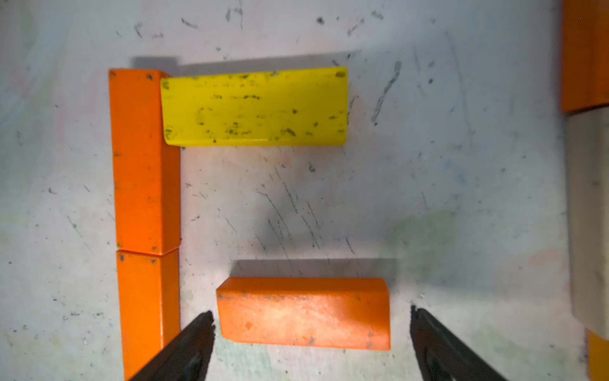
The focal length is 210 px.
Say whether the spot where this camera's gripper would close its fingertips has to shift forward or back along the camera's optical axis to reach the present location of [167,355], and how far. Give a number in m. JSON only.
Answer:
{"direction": "back", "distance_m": 0.027}

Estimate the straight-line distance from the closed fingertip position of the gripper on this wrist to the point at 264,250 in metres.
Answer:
0.044

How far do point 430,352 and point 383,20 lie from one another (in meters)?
0.132

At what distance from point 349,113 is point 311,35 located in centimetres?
4.0

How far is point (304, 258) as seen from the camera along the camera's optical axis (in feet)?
0.393

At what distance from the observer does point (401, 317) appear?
0.116 m

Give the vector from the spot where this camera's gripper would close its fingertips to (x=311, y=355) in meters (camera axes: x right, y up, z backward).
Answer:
(0.001, -0.036, -0.032)

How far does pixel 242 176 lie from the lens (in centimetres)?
11.9

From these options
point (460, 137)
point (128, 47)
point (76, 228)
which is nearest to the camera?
point (460, 137)

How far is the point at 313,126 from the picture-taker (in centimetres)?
9.6

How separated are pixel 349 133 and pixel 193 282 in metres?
0.124

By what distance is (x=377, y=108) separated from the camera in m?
0.104

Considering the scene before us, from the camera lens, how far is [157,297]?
0.395 feet

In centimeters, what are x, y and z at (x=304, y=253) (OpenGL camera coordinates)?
(-0.2, -2.9, -12.0)

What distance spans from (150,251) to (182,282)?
0.093 ft

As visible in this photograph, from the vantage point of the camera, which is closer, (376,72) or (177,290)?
(376,72)

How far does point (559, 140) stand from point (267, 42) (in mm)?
141

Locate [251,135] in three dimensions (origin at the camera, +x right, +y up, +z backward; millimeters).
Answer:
(-26, 27, -101)

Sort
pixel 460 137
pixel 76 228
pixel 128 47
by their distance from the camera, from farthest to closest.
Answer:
pixel 76 228, pixel 128 47, pixel 460 137

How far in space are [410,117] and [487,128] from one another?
0.034 m

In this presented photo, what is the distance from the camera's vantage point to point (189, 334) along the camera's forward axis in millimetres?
78

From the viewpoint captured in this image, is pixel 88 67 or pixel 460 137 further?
pixel 88 67

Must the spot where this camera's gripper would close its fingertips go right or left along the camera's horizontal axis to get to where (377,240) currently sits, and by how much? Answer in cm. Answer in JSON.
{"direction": "right", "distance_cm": 3.6}

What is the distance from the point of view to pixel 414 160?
10.5cm

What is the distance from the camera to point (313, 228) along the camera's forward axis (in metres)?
0.117

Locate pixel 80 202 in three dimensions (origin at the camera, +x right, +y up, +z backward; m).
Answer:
(-0.149, -0.003, -0.140)

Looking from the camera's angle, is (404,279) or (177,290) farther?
(177,290)
